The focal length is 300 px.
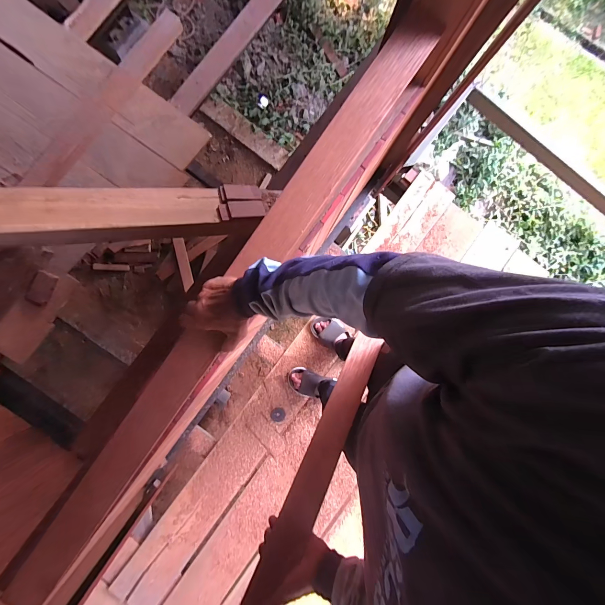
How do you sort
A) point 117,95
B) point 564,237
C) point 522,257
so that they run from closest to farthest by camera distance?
point 117,95, point 522,257, point 564,237

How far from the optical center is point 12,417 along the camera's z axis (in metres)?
1.009

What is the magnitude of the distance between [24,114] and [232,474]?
1.645 m

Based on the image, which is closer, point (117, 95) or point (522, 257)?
point (117, 95)

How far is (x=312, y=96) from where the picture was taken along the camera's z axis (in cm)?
213.1

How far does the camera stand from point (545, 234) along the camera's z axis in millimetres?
2102

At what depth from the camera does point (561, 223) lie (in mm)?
2077

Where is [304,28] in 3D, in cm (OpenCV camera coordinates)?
(1.5, -191.6, 207.9)

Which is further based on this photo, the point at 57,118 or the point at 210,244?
the point at 210,244

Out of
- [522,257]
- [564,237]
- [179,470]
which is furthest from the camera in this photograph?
[564,237]

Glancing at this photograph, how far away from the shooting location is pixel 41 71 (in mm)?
1155

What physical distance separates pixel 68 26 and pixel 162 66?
97.0 cm

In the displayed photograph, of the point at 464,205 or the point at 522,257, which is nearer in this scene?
the point at 522,257

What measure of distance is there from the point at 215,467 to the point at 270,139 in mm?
1995

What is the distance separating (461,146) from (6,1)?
2.474 meters

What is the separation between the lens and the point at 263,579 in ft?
1.598

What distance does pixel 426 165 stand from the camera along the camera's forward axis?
2.107 meters

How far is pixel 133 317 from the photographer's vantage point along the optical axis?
192.6 centimetres

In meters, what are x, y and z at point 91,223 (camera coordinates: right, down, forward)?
(-0.602, -0.225, 0.848)

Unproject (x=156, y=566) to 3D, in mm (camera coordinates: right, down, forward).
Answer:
(-592, 1075, 1206)

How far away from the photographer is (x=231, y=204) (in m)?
0.992

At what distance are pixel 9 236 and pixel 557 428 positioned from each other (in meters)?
1.342

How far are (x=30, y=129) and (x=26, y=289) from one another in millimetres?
623
